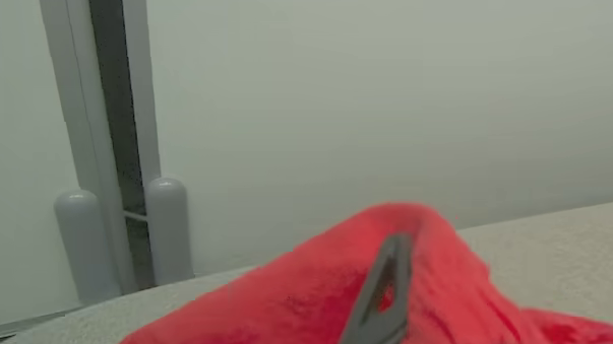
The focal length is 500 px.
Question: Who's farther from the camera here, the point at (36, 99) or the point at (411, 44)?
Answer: the point at (411, 44)

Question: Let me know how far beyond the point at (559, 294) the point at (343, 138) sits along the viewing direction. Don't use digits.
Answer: twenty-eight centimetres

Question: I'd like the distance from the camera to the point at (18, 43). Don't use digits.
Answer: forty-four centimetres

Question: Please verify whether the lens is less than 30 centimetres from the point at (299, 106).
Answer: nope

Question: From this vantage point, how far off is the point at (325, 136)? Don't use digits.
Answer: fifty-seven centimetres

